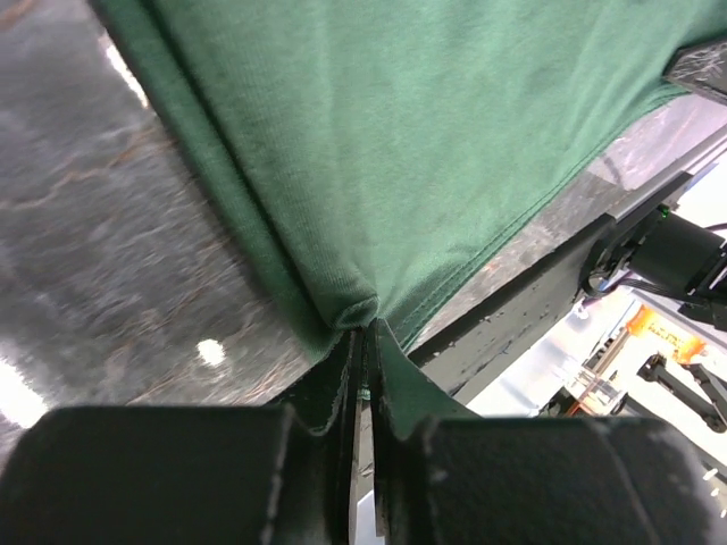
Depth reading at point (648, 176)? 347 mm
What's the distance to point (496, 291) from the camera position? 264 mm
How far is point (161, 321) from where the picture was taken? 96 mm
Compare the depth of point (327, 408) and point (646, 49). Which is farther? point (646, 49)
Say the depth of point (78, 340). 85 mm
does the camera sit more than 38 mm from point (40, 164)
Return a boolean. true
Give the 3D distance separating point (496, 291) and point (327, 408). 204 mm
